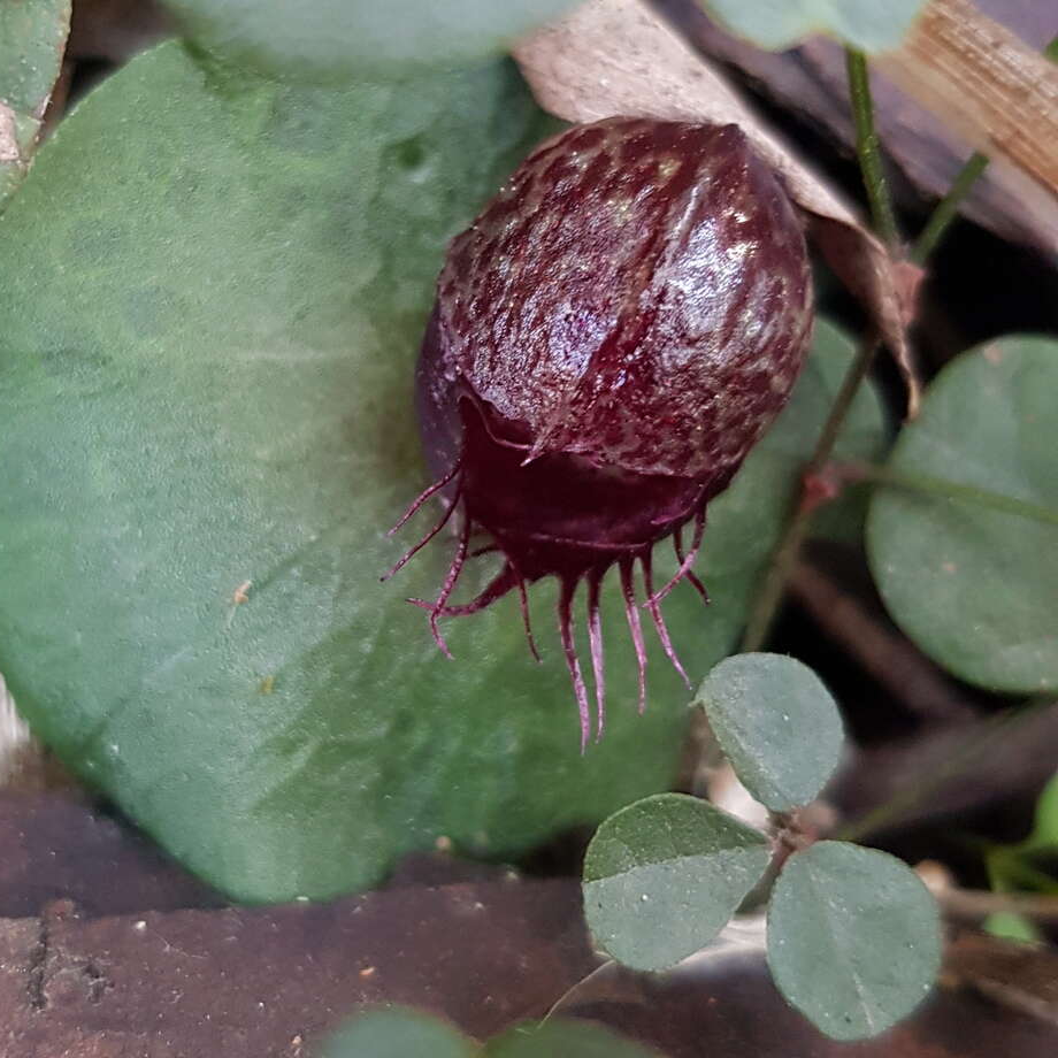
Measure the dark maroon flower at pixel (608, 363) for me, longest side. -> 0.8in.
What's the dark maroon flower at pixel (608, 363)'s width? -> 0.5in.
